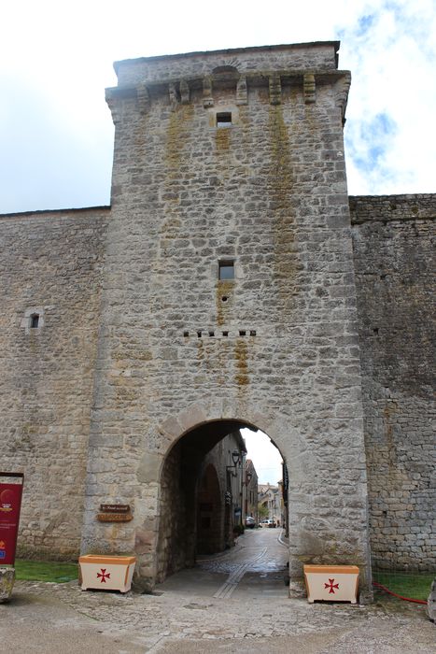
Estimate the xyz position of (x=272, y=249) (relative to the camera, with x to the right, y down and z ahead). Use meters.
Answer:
(0.95, -1.35, 8.73)

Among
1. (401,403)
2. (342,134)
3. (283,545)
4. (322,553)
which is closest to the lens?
(322,553)

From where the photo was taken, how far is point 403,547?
1027cm

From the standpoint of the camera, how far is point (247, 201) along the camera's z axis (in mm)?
9086

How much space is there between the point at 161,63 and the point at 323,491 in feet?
28.7

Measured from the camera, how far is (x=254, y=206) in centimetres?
905

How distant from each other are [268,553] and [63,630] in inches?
408

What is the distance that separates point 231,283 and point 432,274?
560 cm

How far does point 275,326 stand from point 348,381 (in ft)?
4.82

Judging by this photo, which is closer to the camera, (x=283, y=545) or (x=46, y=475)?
(x=46, y=475)

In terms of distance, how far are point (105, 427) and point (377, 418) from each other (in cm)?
598

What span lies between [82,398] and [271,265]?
17.4 ft

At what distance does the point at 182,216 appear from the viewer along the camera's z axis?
921 cm

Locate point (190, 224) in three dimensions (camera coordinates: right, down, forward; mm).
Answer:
(-496, -1873, 9133)

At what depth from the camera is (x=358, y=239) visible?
12.0 m

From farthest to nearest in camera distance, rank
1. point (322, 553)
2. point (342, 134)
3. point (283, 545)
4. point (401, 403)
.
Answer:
point (283, 545)
point (401, 403)
point (342, 134)
point (322, 553)

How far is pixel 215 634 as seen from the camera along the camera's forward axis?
5410 mm

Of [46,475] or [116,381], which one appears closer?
[116,381]

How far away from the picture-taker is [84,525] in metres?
7.84

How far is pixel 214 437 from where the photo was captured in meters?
10.6

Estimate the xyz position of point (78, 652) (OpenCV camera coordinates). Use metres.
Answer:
(-1.30, 3.04, 4.65)

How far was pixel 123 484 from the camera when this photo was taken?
313 inches
